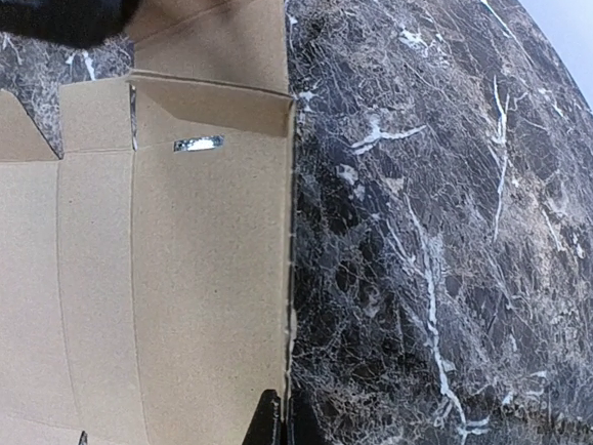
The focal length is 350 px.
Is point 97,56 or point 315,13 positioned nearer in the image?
point 97,56

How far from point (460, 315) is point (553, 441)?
186 mm

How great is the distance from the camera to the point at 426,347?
0.223 metres

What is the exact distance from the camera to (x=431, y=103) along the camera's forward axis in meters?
0.269

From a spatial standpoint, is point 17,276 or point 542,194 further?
point 542,194

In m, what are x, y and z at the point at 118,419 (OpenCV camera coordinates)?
(-0.110, 0.123, 0.175)

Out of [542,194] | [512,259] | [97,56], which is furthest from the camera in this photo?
[542,194]

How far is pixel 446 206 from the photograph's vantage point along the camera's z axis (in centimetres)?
24.9

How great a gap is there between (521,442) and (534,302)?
125 mm

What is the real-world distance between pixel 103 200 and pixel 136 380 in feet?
0.361

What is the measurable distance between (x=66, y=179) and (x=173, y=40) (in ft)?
0.398

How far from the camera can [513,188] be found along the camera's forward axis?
0.877 ft

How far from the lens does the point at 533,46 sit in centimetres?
32.5

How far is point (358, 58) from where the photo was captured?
0.870ft

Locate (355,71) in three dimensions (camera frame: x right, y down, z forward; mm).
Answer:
(48, -121, 261)

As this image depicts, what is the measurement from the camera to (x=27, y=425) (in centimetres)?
16.2

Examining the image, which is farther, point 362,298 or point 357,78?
point 357,78

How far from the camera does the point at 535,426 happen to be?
0.739 ft

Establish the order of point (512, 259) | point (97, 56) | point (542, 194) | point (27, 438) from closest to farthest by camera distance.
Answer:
point (27, 438)
point (97, 56)
point (512, 259)
point (542, 194)

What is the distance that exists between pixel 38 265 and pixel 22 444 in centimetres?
12.9

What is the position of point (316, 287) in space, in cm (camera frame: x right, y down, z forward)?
(1.3, 4.1, 22.0)

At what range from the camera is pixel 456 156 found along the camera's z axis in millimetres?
261

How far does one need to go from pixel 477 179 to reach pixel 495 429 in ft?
0.673
